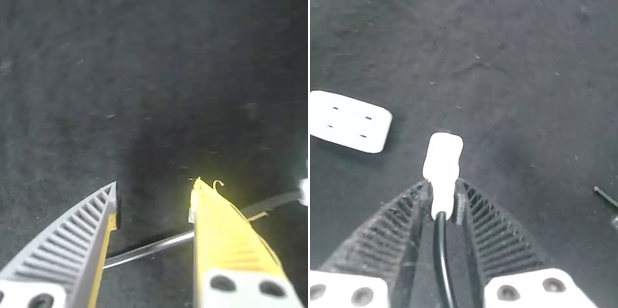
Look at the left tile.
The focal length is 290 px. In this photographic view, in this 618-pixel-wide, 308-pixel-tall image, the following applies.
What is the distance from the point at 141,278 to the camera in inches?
5.85

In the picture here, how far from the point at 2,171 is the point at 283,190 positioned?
0.424ft

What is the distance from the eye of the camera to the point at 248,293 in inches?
2.76

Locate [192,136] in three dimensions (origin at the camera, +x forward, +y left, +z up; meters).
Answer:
(0.130, -0.017, 0.008)

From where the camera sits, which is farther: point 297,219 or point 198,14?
point 297,219

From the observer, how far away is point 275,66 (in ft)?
0.406

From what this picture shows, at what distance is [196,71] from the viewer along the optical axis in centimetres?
12.4

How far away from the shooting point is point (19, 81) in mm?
123

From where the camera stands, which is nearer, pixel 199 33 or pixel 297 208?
pixel 199 33

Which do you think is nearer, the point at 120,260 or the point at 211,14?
the point at 211,14

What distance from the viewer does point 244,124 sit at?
0.130 m

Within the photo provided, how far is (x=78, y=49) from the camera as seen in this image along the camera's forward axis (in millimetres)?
120

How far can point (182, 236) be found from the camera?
0.141m

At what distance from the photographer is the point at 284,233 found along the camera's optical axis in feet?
0.475

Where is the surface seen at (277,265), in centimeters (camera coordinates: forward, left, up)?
(8.0, -3.3, -3.0)

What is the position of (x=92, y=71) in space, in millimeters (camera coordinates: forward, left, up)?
(122, 26, 35)

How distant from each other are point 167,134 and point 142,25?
0.046 metres

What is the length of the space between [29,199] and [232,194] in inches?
3.72

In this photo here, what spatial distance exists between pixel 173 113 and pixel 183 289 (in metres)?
0.090

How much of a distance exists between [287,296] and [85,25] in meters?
0.115

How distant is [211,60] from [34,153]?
0.087 m
